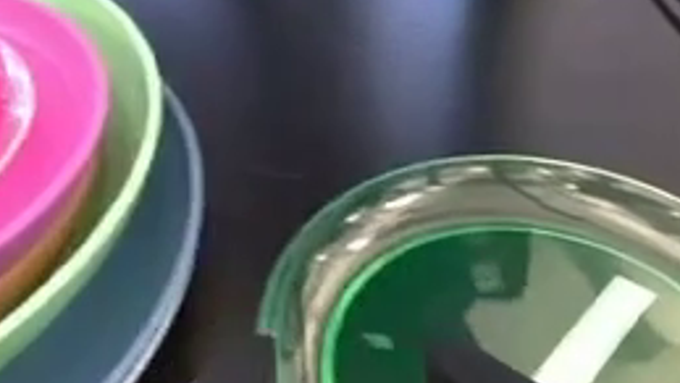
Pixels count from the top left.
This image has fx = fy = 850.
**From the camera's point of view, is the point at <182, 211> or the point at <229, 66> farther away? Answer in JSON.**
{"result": "point at <229, 66>"}

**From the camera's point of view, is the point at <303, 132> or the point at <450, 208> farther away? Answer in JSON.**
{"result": "point at <303, 132>"}

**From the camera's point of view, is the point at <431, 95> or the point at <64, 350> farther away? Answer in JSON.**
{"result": "point at <431, 95>"}

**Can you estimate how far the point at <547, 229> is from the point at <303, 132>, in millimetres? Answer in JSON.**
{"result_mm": 94}

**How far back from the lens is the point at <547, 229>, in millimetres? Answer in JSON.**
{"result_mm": 266}

